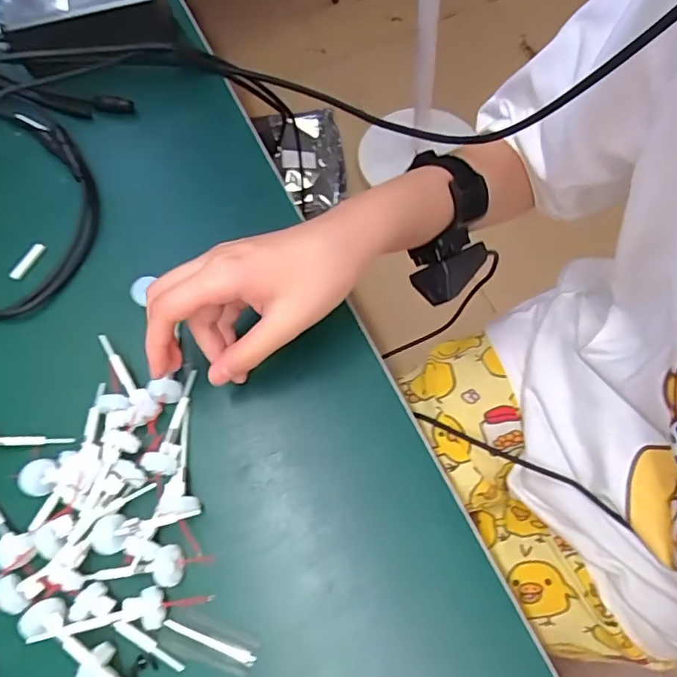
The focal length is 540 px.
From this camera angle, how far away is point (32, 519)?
0.315 meters

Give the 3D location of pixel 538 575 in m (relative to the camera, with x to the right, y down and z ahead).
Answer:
(0.170, 0.201, 0.451)

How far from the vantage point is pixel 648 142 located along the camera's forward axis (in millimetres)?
332

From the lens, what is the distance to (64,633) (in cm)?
27.7

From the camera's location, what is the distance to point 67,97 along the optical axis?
17.63 inches

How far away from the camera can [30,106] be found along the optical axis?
0.448 m

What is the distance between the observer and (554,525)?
460 millimetres

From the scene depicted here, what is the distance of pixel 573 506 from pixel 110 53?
0.524 meters

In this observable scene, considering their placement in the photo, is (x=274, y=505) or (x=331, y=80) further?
(x=331, y=80)

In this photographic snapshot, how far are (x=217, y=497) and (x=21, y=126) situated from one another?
35.7 cm

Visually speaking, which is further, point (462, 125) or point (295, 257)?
point (462, 125)

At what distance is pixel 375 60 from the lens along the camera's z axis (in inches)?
64.32

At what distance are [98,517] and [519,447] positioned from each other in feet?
1.168

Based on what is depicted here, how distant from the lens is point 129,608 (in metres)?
0.282

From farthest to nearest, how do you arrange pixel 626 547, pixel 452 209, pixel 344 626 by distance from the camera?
pixel 626 547, pixel 452 209, pixel 344 626

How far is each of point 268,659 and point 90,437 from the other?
0.160m

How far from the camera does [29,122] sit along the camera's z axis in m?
0.449

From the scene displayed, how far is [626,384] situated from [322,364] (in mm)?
231

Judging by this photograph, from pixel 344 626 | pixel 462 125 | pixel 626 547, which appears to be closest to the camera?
pixel 344 626

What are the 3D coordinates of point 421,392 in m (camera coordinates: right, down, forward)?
(0.075, 0.049, 0.484)

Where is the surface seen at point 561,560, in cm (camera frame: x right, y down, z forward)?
(18.9, 18.9, 45.1)

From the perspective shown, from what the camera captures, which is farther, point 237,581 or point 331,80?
point 331,80

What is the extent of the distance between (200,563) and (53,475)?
10.3 centimetres
